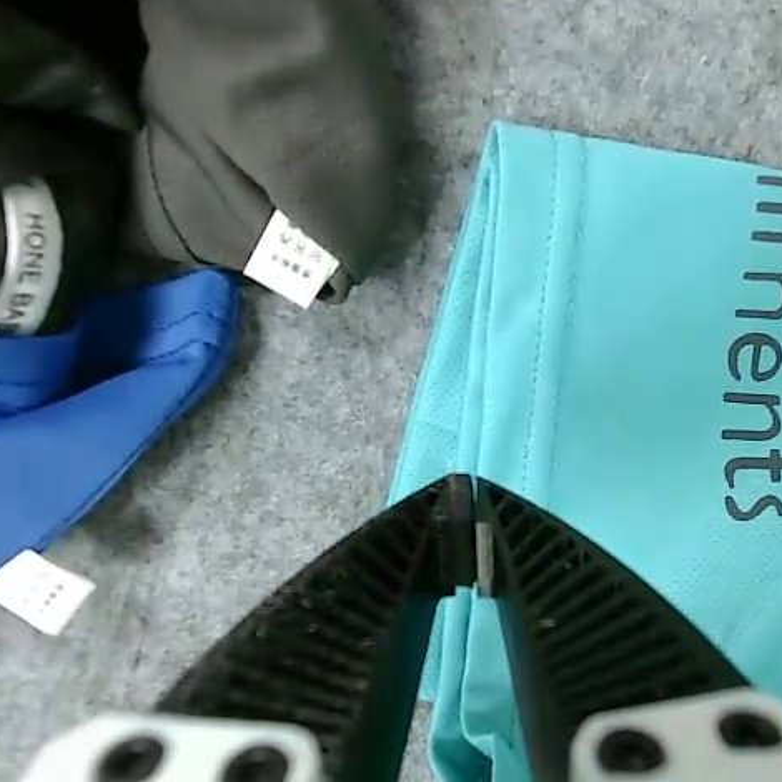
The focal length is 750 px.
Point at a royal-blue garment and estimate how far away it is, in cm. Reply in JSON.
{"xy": [84, 398], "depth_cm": 15.5}
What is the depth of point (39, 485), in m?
0.152
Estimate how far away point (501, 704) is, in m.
0.160
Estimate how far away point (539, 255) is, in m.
0.165
